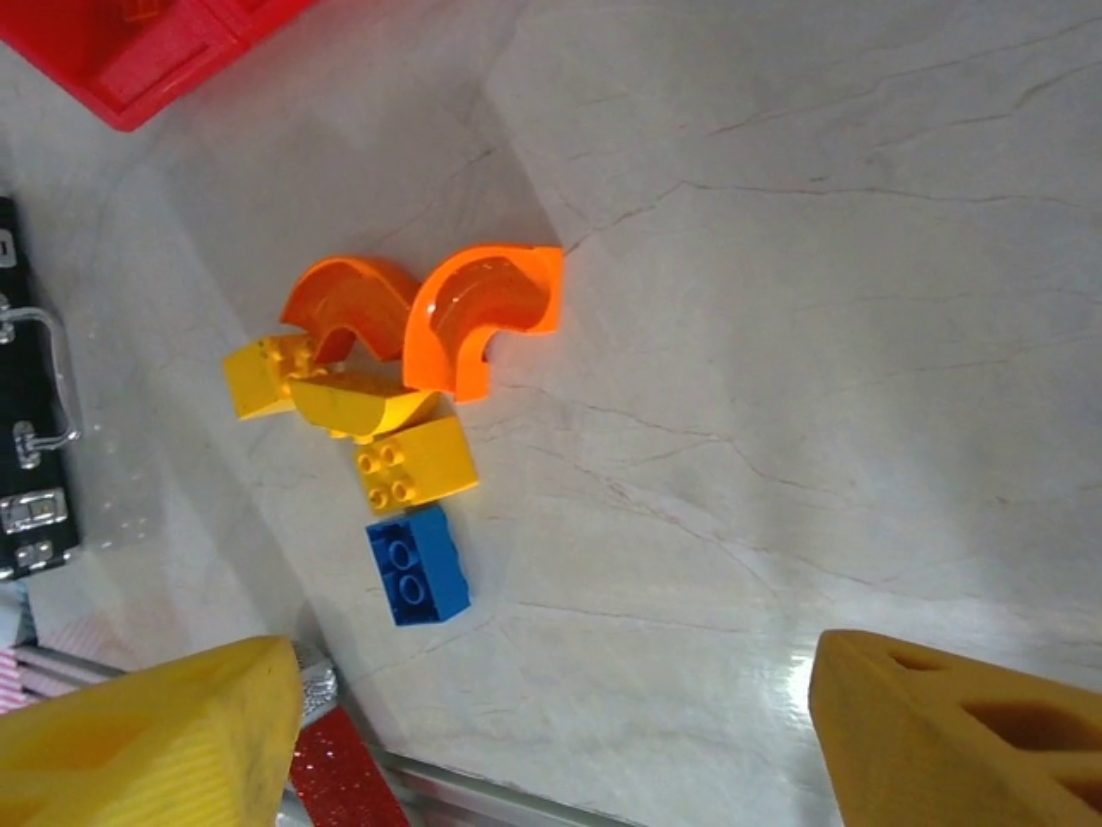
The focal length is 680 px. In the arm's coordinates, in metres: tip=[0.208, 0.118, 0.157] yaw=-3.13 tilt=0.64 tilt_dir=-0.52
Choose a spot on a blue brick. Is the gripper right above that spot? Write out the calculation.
Blue brick: at (415, 552)
Where the gripper would land: (803, 465)
Offset right in the image ≈ -0.158 m
Offset up in the image ≈ -0.054 m
Image right, in the arm's axes = (cos(yaw), sin(yaw)) = (cos(-3.13), sin(-3.13)) = (-1.000, -0.012)
Image up, in the arm's axes = (-sin(yaw), cos(yaw)) = (0.012, -1.000)
Move = offset right × image right + offset up × image up = -0.158 × (-1.000, -0.012) + (-0.054) × (0.012, -1.000) = (0.157, 0.056) m
Goal = tip + move = (0.208, 0.118) + (0.157, 0.056) = (0.365, 0.174) m
Distance to move = √(0.157² + 0.056²) = 0.167 m
Lined up (within 0.02 m)? 0.167 ≥ 0.02, so no
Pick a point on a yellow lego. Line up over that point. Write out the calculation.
Yellow lego: at (415, 466)
Where the gripper would land: (803, 465)
Offset right in the image ≈ -0.154 m
Offset up in the image ≈ -0.014 m
Image right, in the arm's axes = (cos(yaw), sin(yaw)) = (cos(-3.13), sin(-3.13)) = (-1.000, -0.012)
Image up, in the arm's axes = (-sin(yaw), cos(yaw)) = (0.012, -1.000)
Move = offset right × image right + offset up × image up = -0.154 × (-1.000, -0.012) + (-0.014) × (0.012, -1.000) = (0.154, 0.016) m
Goal = tip + move = (0.208, 0.118) + (0.154, 0.016) = (0.362, 0.134) m
Distance to move = √(0.154² + 0.016²) = 0.155 m
Already lined up (within 0.02 m)? 0.155 ≥ 0.02, so no
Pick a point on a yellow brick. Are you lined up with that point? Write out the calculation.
Yellow brick: at (259, 371)
Where the gripper would land: (803, 465)
Offset right in the image ≈ -0.241 m
Offset up in the image ≈ 0.024 m
Image right, in the arm's axes = (cos(yaw), sin(yaw)) = (cos(-3.13), sin(-3.13)) = (-1.000, -0.012)
Image up, in the arm's axes = (-sin(yaw), cos(yaw)) = (0.012, -1.000)
Move = offset right × image right + offset up × image up = -0.241 × (-1.000, -0.012) + 0.024 × (0.012, -1.000) = (0.241, -0.021) m
Goal = tip + move = (0.208, 0.118) + (0.241, -0.021) = (0.449, 0.097) m
Distance to move = √(0.241² + (-0.021)²) = 0.242 m
Lined up (within 0.02 m)? 0.242 ≥ 0.02, so no
